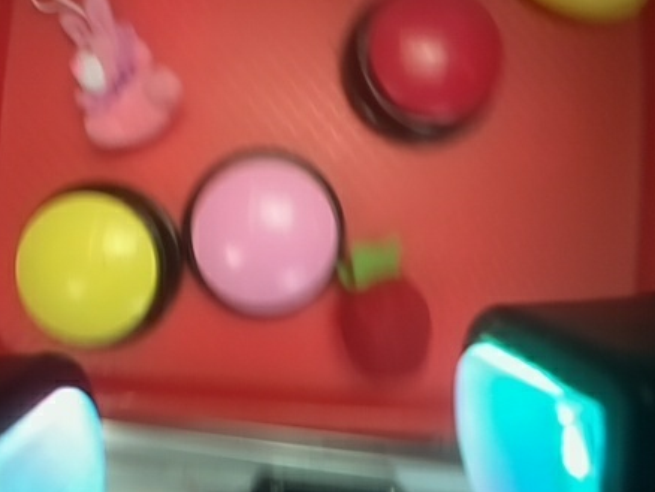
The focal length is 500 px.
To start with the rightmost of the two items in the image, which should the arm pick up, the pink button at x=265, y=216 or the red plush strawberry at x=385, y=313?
the red plush strawberry
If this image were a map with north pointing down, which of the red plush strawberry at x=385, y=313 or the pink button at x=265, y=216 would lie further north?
the red plush strawberry
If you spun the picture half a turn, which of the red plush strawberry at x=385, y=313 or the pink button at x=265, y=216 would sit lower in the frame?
the pink button
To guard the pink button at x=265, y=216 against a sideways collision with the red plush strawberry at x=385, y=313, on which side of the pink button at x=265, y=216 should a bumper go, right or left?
right
